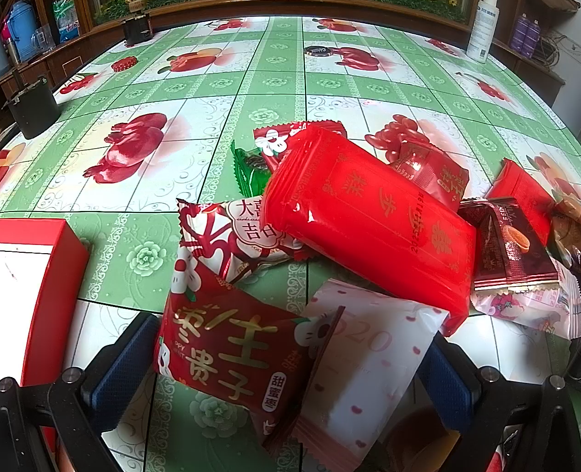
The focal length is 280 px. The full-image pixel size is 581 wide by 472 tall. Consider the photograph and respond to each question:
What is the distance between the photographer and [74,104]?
0.805 feet

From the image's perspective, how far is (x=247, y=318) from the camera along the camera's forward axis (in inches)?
3.22

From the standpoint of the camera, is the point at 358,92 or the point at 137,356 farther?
the point at 358,92

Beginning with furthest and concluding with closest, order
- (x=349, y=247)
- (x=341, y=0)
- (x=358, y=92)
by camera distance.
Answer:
(x=341, y=0)
(x=358, y=92)
(x=349, y=247)

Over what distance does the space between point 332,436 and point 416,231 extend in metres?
0.08

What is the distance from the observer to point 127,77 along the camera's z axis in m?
0.27

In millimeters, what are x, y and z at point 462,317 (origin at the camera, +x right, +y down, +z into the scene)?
(72, 34, 99)

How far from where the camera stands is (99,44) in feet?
2.81

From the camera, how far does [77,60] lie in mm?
844

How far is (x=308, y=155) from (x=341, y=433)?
0.10m

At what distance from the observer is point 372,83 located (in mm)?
251

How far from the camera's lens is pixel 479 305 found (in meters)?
0.10

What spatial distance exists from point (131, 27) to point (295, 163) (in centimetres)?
52.9

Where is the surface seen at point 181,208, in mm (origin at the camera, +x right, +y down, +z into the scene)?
(-44, -11, 108)

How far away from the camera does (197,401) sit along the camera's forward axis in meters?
0.09

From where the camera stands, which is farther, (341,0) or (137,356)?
(341,0)

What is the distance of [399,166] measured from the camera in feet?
0.49

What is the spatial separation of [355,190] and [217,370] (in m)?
0.08

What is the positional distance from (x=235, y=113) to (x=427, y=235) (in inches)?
6.71

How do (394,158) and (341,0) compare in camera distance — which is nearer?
(394,158)

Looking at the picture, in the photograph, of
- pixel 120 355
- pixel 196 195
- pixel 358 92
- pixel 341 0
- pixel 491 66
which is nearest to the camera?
pixel 120 355

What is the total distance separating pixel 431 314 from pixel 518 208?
9.4 centimetres

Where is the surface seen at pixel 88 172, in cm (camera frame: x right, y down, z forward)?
(-15.0, -4.7, 16.8)
